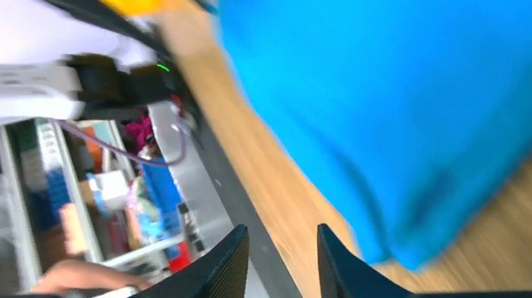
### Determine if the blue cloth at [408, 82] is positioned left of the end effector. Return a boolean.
false

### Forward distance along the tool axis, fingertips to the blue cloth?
about 0.045 m

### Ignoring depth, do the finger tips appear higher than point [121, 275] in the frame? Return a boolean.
true

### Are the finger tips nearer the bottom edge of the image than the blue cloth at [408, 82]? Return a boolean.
true

